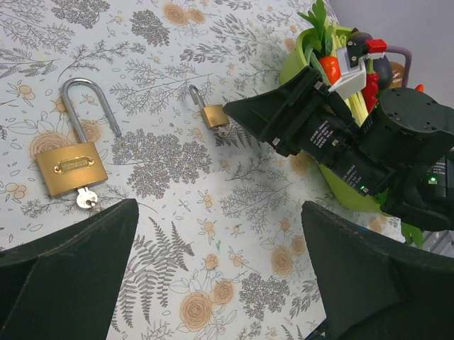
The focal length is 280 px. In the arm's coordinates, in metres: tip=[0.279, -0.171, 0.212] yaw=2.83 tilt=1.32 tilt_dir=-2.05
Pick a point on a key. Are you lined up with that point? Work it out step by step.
Key: at (87, 198)
Going straight down, the gripper lands at: (126, 247)
Offset right in the image ≈ -0.048 m
Offset up in the image ≈ 0.045 m
Image right, in the arm's axes = (cos(yaw), sin(yaw)) = (cos(2.83), sin(2.83)) = (-0.952, 0.307)
Image up, in the arm's axes = (-sin(yaw), cos(yaw)) = (-0.307, -0.952)
Move = offset right × image right + offset up × image up = -0.048 × (-0.952, 0.307) + 0.045 × (-0.307, -0.952) = (0.032, -0.058) m
Goal = tip + move = (0.279, -0.171) + (0.032, -0.058) = (0.311, -0.229) m
Distance to move = √(0.032² + (-0.058)²) = 0.066 m
Lined up (within 0.02 m)? 0.066 ≥ 0.02, so no
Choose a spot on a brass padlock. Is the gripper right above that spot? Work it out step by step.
Brass padlock: at (69, 168)
Going straight down, the gripper lands at: (126, 247)
Offset right in the image ≈ -0.071 m
Offset up in the image ≈ 0.071 m
Image right, in the arm's axes = (cos(yaw), sin(yaw)) = (cos(2.83), sin(2.83)) = (-0.952, 0.307)
Image up, in the arm's axes = (-sin(yaw), cos(yaw)) = (-0.307, -0.952)
Move = offset right × image right + offset up × image up = -0.071 × (-0.952, 0.307) + 0.071 × (-0.307, -0.952) = (0.046, -0.089) m
Goal = tip + move = (0.279, -0.171) + (0.046, -0.089) = (0.325, -0.260) m
Distance to move = √(0.046² + (-0.089)²) = 0.100 m
Lined up (within 0.02 m)? 0.100 ≥ 0.02, so no
